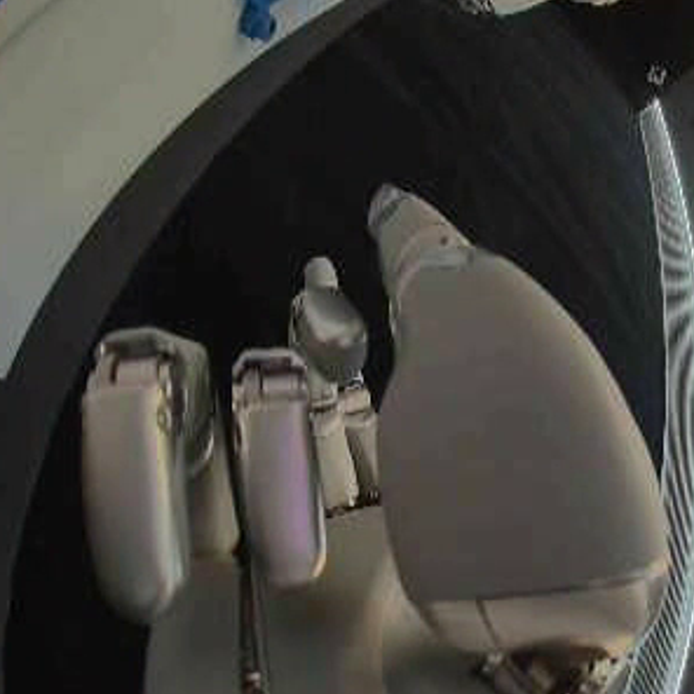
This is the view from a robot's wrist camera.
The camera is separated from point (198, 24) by 136 millimetres.
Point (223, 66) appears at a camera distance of 184 millimetres.
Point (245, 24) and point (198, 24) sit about 42 millimetres from each other.
